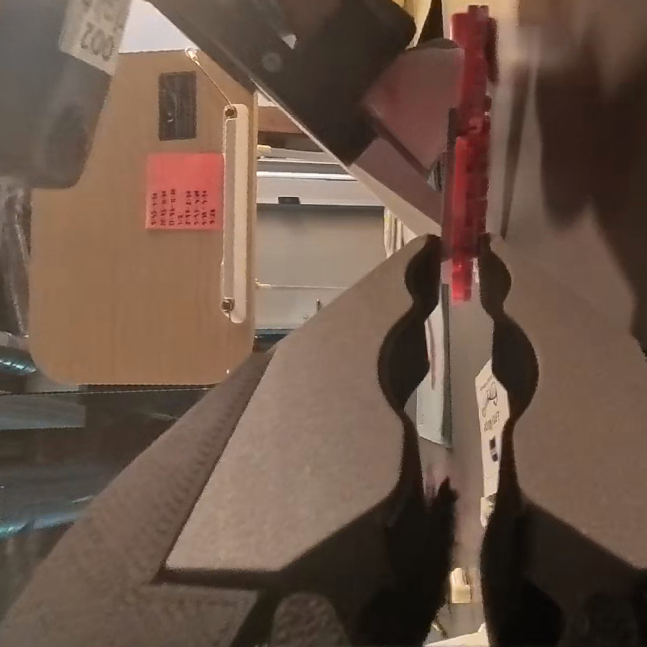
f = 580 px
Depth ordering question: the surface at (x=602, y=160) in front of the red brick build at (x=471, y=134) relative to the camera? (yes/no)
Yes.
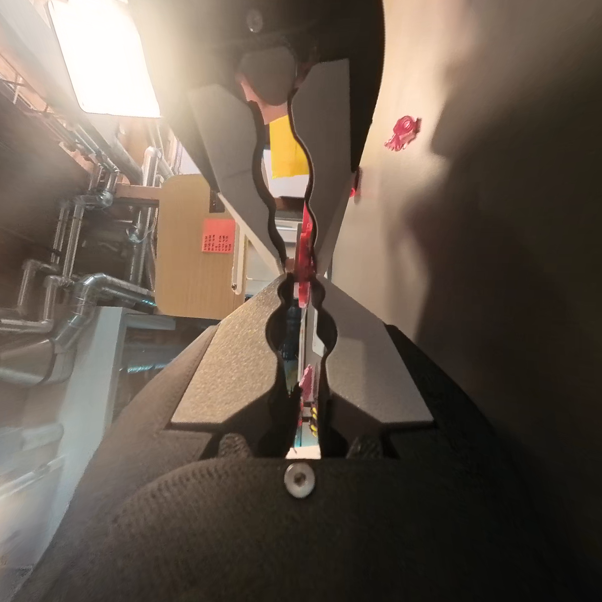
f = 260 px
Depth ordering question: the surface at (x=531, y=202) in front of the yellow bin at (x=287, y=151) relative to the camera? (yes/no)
Yes.
